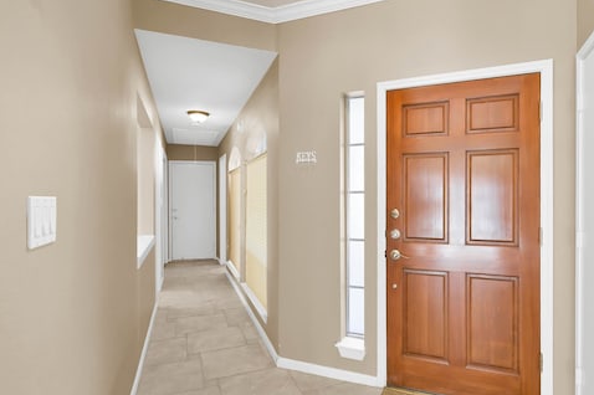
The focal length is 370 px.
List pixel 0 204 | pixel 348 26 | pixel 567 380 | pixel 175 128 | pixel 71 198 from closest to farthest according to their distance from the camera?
pixel 0 204, pixel 71 198, pixel 567 380, pixel 348 26, pixel 175 128

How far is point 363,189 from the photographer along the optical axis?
2589mm

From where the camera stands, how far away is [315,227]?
268 cm

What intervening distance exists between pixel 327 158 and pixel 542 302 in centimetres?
160

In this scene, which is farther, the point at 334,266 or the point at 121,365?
the point at 334,266

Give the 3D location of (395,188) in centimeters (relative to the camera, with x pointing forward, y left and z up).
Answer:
(240, -66, 6)

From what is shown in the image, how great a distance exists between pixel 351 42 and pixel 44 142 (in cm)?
210

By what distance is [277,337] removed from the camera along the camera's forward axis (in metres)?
2.86

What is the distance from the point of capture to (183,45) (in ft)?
9.27

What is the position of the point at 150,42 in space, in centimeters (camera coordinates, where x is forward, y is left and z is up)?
(281, 105, 112)

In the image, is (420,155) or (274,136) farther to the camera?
(274,136)

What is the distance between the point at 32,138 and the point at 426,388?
2425 millimetres

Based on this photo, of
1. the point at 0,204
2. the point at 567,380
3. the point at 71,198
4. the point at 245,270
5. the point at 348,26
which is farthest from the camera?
the point at 245,270

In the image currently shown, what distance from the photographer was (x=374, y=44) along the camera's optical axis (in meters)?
2.49

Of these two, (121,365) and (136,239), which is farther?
(136,239)

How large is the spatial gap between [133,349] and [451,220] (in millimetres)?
2212

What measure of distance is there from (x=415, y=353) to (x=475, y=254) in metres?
0.77

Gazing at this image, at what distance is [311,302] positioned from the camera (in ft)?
8.85

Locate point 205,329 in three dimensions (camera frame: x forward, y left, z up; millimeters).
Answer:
(3664, 876, -1293)

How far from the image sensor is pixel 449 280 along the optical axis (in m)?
2.24

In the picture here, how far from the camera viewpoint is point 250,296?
4203mm

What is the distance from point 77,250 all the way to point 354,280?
1.85 metres

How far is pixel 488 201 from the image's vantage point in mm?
2135
